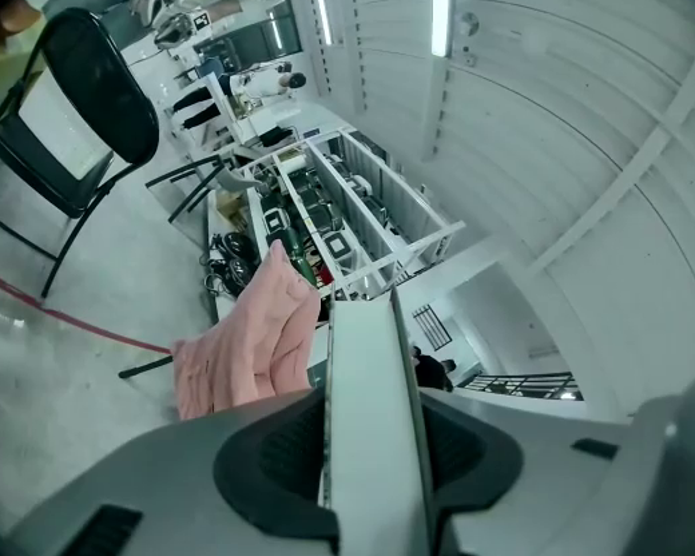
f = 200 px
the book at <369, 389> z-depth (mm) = 79
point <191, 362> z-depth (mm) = 564
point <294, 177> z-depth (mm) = 2151
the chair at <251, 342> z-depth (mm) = 542
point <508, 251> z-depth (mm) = 1726
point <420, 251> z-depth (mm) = 1425
